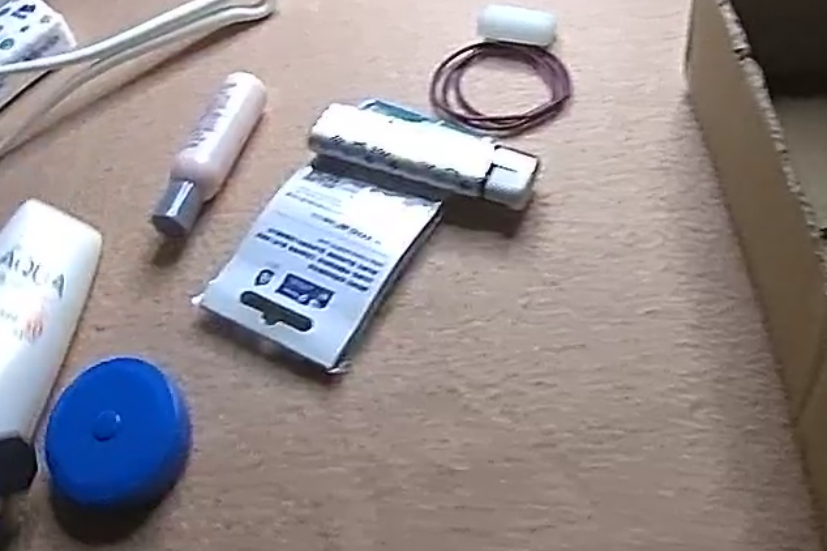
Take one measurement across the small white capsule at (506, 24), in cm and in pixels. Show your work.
Actual span ≈ 3.4 cm
Edge pixels: (476, 20), (558, 31)
Apparent span = √((558 − 476)² + (31 − 20)²) = 83 px
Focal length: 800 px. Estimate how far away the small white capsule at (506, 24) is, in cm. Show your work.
Distance = focal length × actual span ÷ apparent span = 800 × 3.4 ÷ 83 = 32.8 cm
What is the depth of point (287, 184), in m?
0.28
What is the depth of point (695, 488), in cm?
22.1
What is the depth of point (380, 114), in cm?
28.2
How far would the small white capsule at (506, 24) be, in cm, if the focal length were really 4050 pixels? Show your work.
Distance = focal length × actual span ÷ apparent span = 4050 × 3.4 ÷ 83 = 165.9 cm
